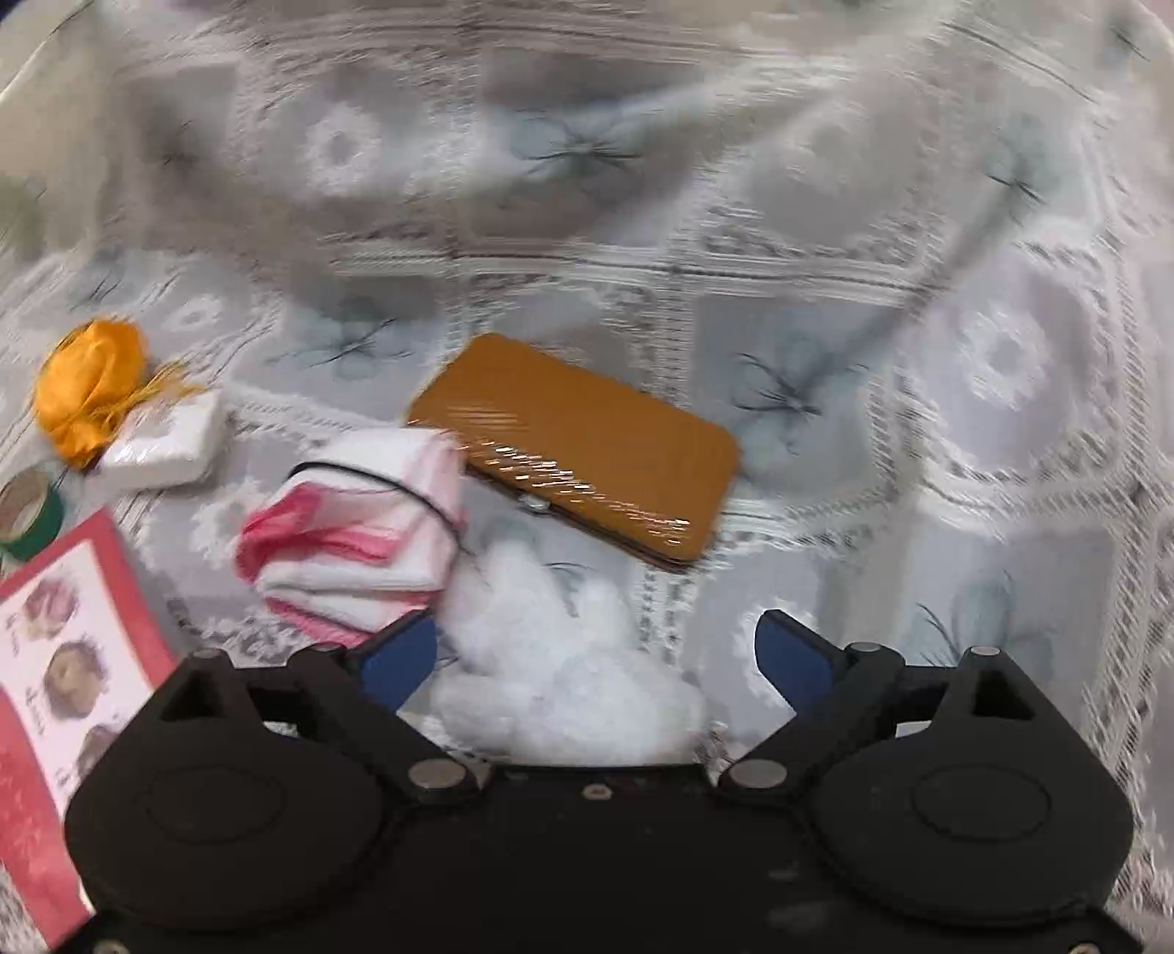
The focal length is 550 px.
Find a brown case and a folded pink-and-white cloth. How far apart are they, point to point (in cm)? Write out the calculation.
Brown case: pixel (580, 448), depth ≈ 24.3 cm
Folded pink-and-white cloth: pixel (367, 514), depth ≈ 16.5 cm
Gap across the image ≈ 7.1 cm
Depth gap = 24.3 - 16.5 = 7.8 cm
Distance = sqrt(gap across the image^2 + depth gap^2) = sqrt(7.1^2 + 7.8^2) = 10.5 cm
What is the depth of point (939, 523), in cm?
16.5
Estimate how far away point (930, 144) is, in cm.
16.9
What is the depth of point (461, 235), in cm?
24.2
